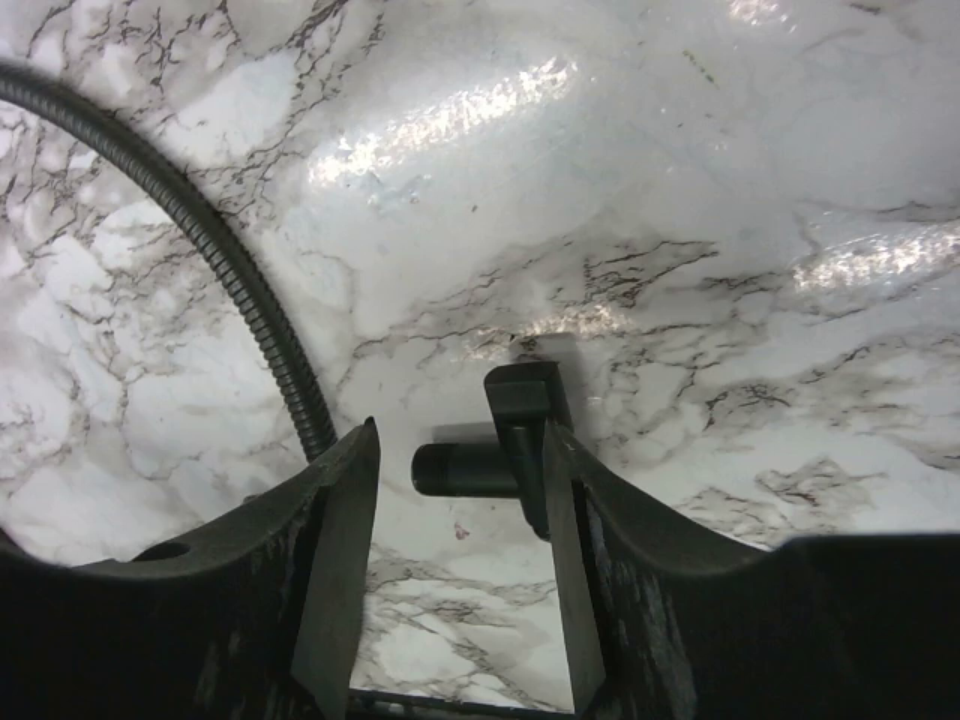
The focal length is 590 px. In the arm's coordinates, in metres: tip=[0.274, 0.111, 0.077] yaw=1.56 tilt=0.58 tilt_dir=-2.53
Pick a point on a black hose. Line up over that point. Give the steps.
Black hose: at (27, 90)
Where the gripper would land: (517, 369)
Offset right in the picture ~ -0.198 m
Offset up in the picture ~ 0.087 m
Picture right, in the arm's axes = (cos(yaw), sin(yaw)) = (cos(1.56), sin(1.56)) = (0.011, 1.000)
Picture up, in the arm's axes = (-sin(yaw), cos(yaw)) = (-1.000, 0.011)
Move = offset right * picture right + offset up * picture up = -0.198 * (0.011, 1.000) + 0.087 * (-1.000, 0.011) = (-0.089, -0.197) m
Target = tip + move = (0.274, 0.111) + (-0.089, -0.197) = (0.185, -0.086) m
Length of the move = sqrt((-0.089)**2 + (-0.197)**2) = 0.216 m
Lined up before the move (within 0.02 m)? 0.216 >= 0.02, so no
